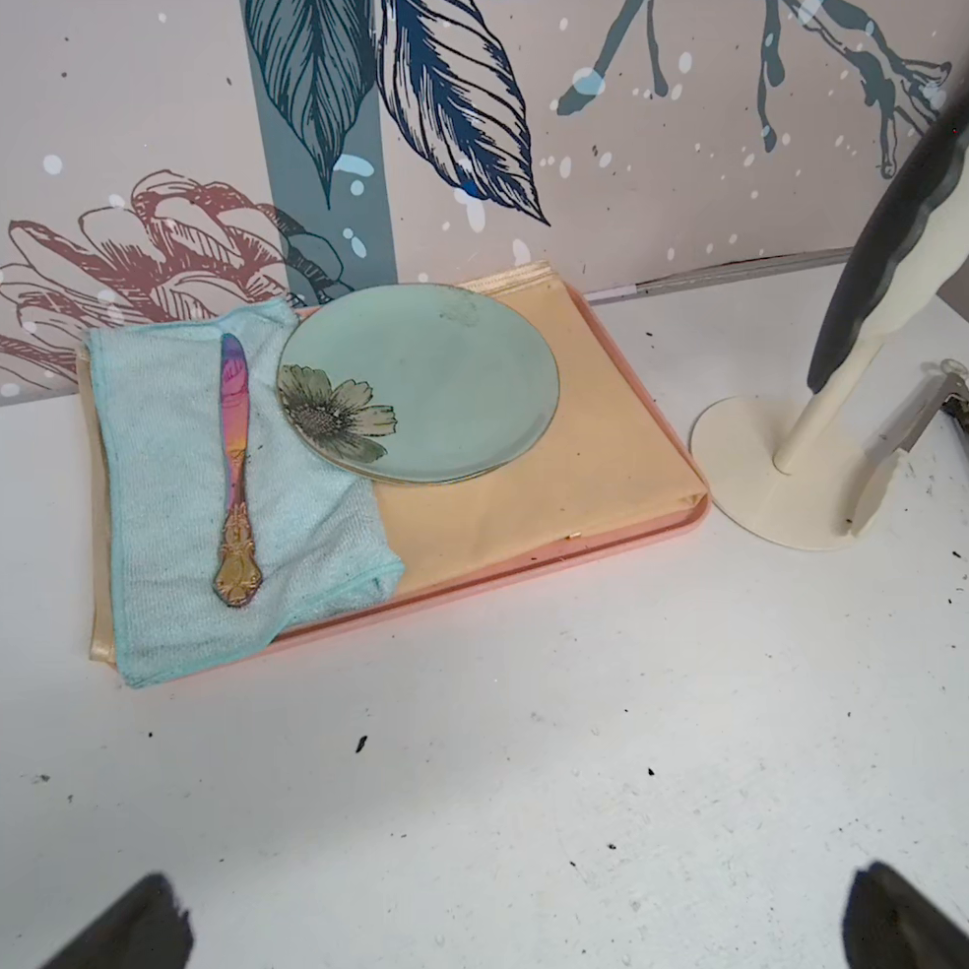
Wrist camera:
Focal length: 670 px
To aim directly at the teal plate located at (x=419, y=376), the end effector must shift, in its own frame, down.
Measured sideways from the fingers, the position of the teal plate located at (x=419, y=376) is 6.1 centimetres to the left.
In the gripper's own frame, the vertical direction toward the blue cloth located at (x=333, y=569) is down.
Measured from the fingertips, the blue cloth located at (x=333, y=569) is 27.6 centimetres away.
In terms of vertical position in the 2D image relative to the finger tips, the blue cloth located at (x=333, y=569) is further up.
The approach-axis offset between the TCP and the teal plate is 42.1 centimetres.
